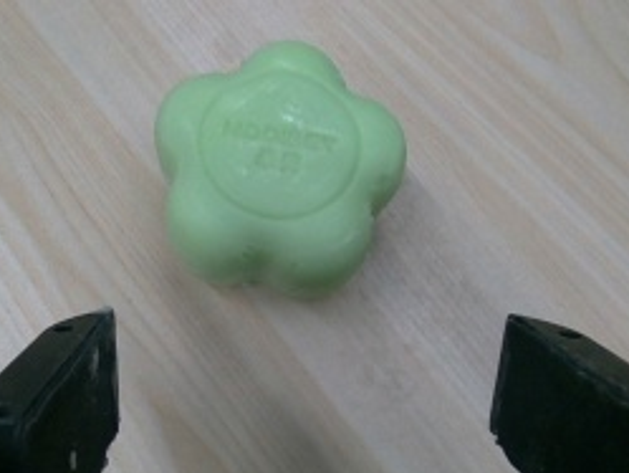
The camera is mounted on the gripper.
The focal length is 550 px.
Input: How wide is the green soap from the gripper's point of view in m? Tell me briefly.
Output: I'd put it at 0.060 m.
Input: From where this photo was taken, how far away is the green soap in m? Tell me briefly.
Output: The depth is 0.132 m.
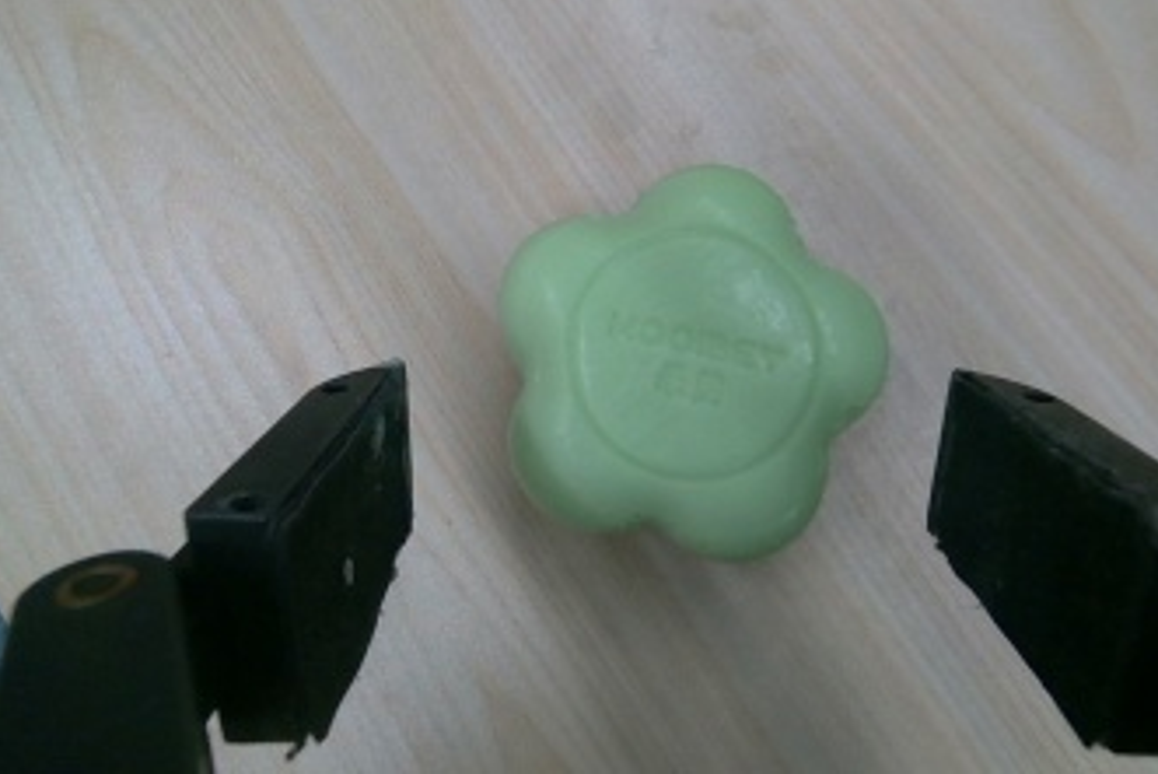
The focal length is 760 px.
Input: From where this photo was taken, how far away is the green soap in m? Tell me briefly.
Output: The depth is 0.118 m.
